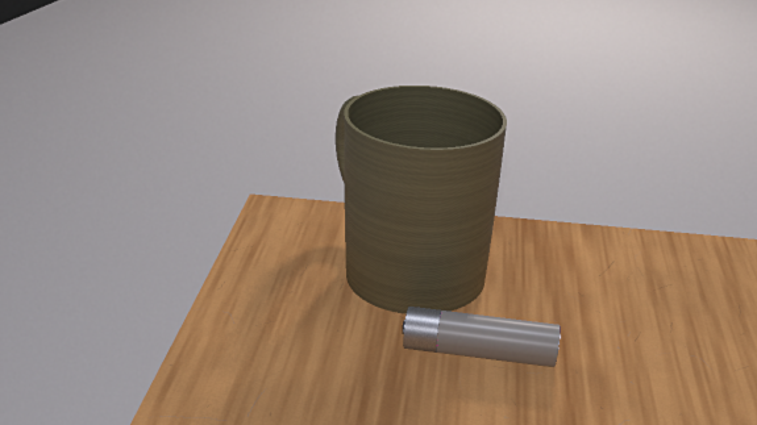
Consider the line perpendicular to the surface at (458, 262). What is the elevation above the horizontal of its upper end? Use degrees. 2
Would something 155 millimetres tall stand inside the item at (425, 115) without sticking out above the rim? no
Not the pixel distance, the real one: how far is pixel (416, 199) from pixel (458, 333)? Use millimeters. 59
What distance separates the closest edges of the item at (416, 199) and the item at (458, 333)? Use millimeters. 14
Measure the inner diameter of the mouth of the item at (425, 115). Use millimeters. 68
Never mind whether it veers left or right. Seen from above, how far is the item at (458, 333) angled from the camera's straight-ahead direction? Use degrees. 81
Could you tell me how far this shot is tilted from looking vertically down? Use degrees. 61
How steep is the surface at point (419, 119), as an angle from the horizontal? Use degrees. 89
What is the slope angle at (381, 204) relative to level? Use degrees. 89
